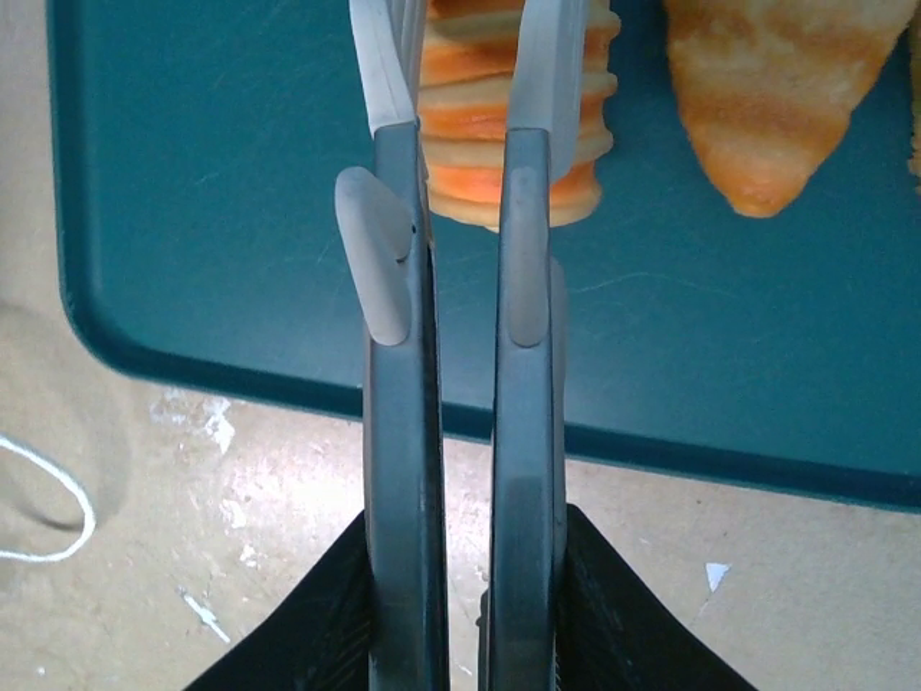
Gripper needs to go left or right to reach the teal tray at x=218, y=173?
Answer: left
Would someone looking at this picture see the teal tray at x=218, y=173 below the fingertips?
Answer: no
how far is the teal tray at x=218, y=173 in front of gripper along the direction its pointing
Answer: 15.8cm
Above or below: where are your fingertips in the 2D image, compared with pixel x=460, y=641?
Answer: above
